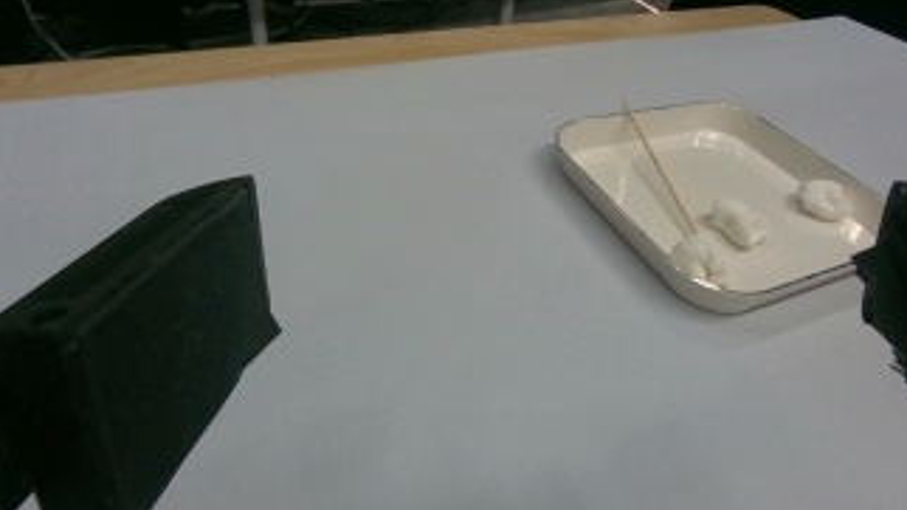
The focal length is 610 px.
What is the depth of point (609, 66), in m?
0.485
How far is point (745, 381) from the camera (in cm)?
24.0
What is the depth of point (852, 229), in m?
0.328
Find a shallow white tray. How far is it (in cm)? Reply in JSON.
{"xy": [733, 156], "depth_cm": 38.3}
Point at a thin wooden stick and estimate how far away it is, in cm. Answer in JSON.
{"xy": [654, 156], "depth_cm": 36.7}
